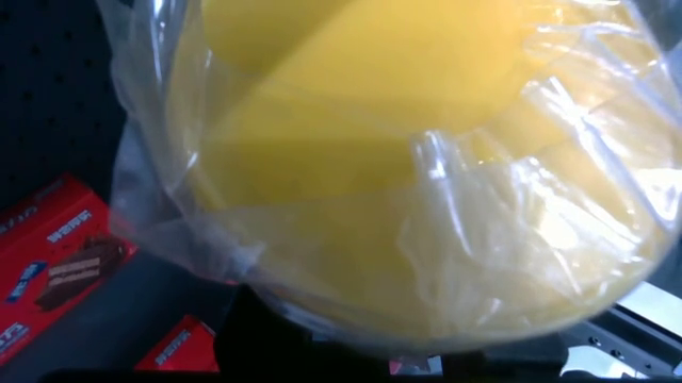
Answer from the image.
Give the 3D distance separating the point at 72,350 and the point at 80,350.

0.006 m

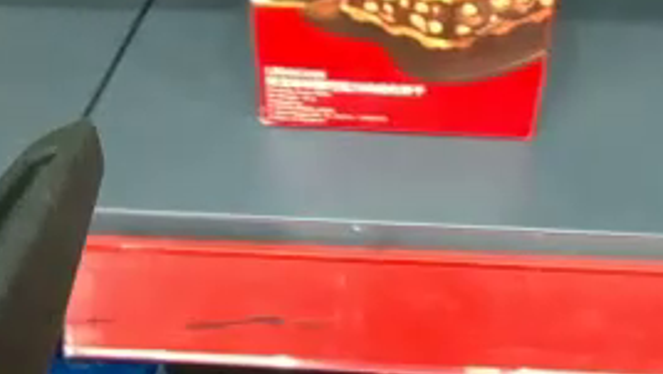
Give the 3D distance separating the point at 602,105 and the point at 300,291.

0.141 m

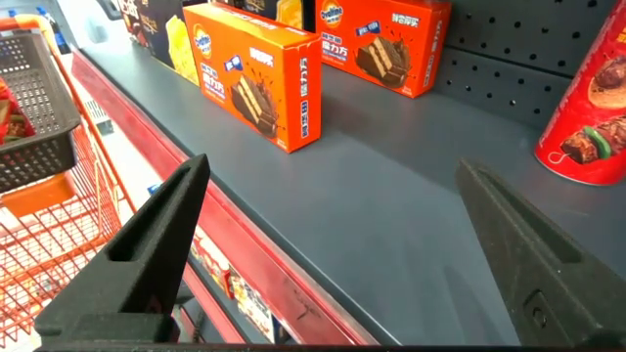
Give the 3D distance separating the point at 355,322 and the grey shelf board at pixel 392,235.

0.074 m

